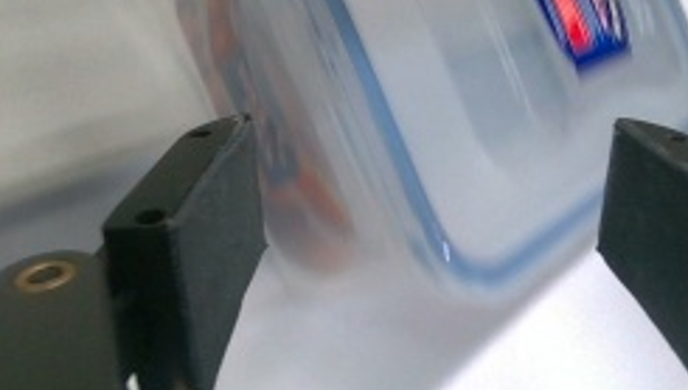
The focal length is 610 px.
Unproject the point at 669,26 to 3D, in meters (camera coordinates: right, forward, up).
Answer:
(0.121, 0.214, 0.062)

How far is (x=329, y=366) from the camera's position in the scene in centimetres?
17.4

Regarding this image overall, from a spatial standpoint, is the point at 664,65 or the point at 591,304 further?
the point at 591,304

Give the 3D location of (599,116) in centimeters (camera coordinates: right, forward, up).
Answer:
(7.4, 17.0, 2.3)

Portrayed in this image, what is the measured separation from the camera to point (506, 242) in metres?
0.14

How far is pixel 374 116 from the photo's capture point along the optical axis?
12.5 cm

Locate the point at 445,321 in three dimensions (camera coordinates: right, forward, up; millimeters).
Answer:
(34, 203, -42)

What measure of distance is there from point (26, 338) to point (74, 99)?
0.12 metres

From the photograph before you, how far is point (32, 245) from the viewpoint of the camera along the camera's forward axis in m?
0.15

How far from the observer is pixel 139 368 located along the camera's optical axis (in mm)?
81

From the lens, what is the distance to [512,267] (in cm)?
13.4

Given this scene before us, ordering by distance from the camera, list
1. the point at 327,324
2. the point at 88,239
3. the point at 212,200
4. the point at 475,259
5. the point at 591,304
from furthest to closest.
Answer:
the point at 591,304
the point at 327,324
the point at 88,239
the point at 475,259
the point at 212,200

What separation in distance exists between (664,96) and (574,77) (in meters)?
0.05

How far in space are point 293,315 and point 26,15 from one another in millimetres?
114

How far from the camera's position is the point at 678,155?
0.09 meters

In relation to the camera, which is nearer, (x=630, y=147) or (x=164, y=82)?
(x=630, y=147)

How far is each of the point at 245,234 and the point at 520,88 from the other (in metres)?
0.09

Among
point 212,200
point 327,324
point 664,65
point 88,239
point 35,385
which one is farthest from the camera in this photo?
point 664,65

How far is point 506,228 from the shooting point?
0.14m

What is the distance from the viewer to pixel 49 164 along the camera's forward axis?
0.527ft

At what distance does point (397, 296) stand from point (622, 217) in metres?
0.11

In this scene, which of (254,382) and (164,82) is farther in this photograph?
(164,82)
